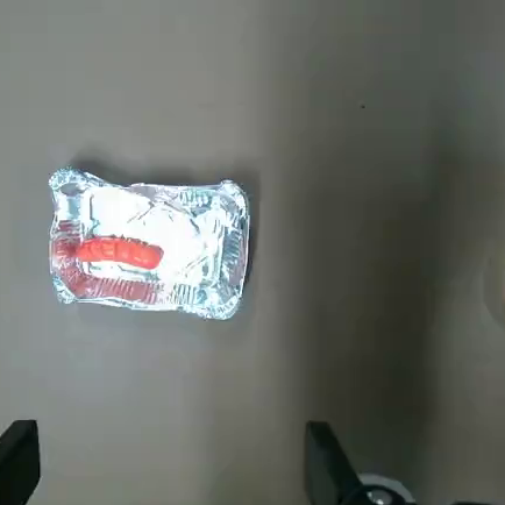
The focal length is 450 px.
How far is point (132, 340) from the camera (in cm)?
58.6
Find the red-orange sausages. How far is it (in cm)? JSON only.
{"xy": [120, 253], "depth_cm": 54.2}
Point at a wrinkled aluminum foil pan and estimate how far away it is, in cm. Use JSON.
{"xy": [214, 258], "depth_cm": 54.1}
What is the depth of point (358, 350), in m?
0.58
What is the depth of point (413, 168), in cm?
53.3
